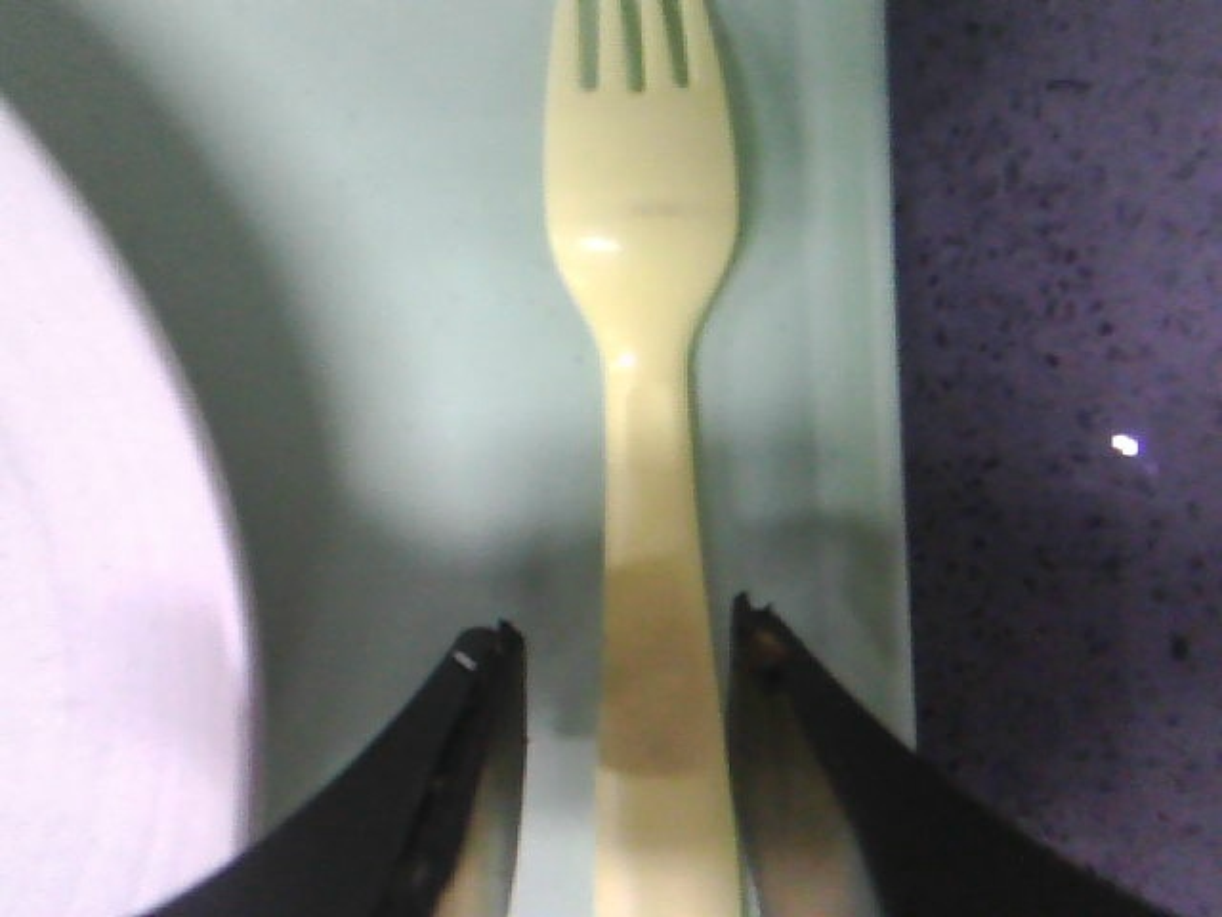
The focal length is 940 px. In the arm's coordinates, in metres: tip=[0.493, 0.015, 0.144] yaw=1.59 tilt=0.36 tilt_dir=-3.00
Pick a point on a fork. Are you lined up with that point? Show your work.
Fork: pixel (638, 144)
Spot straight below the gripper: (634, 660)
Gap right in the image ≈ 0.002 m
Gap up in the image ≈ 0.072 m
Image right, in the arm's axes = (cos(yaw), sin(yaw)) = (cos(1.59), sin(1.59)) = (-0.019, 1.000)
Image up, in the arm's axes = (-sin(yaw), cos(yaw)) = (-1.000, -0.019)
Move = gap right * image right + gap up * image up = 0.002 * (-0.019, 1.000) + 0.072 * (-1.000, -0.019) = (-0.072, 0.001) m
Goal = tip + move = (0.493, 0.015) + (-0.072, 0.001) = (0.421, 0.016) m
Distance to move = sqrt((-0.072)^2 + 0.001^2) = 0.072 m
Lined up (within 0.02 m)? 0.072 >= 0.02, so no
